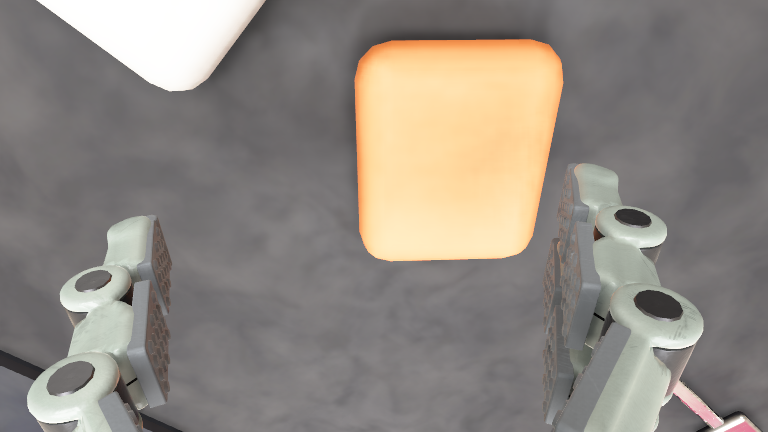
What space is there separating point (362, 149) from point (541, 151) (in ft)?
0.23

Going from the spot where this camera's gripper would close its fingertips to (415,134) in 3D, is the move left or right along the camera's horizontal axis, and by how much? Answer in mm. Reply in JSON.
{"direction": "right", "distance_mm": 18}

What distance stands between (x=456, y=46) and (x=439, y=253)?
0.09 meters

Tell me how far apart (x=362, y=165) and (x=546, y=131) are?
71mm

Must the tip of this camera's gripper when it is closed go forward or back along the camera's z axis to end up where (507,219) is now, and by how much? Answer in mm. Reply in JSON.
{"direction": "forward", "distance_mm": 49}

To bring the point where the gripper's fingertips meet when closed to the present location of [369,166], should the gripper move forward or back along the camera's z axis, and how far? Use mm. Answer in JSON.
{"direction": "forward", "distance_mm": 38}

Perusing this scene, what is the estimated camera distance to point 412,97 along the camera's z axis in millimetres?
166

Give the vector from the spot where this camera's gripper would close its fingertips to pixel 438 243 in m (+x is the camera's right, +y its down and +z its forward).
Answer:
(0.030, 0.006, 0.054)

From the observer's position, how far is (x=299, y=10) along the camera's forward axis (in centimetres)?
17.5

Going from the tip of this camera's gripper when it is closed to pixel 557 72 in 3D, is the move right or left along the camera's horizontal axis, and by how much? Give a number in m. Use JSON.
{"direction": "right", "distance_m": 0.069}

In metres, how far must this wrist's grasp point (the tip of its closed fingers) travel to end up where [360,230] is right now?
0.06

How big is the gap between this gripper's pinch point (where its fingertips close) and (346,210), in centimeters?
7.7

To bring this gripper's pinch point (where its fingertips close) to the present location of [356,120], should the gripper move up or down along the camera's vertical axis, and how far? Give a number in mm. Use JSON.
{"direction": "up", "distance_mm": 42}

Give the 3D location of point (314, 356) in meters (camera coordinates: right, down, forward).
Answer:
(-0.040, 0.081, 0.272)

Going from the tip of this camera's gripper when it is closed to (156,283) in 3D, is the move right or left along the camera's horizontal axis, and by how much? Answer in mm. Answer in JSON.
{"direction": "left", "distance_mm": 52}

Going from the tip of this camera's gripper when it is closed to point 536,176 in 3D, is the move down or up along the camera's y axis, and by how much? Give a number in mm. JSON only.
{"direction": "up", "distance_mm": 21}

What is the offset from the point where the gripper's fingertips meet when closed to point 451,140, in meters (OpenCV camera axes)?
(0.032, -0.033, 0.029)

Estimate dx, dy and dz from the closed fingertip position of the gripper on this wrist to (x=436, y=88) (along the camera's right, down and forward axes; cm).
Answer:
(2.5, -5.0, 1.9)

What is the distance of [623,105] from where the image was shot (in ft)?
0.66

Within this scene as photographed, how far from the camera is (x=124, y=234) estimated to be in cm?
12.9
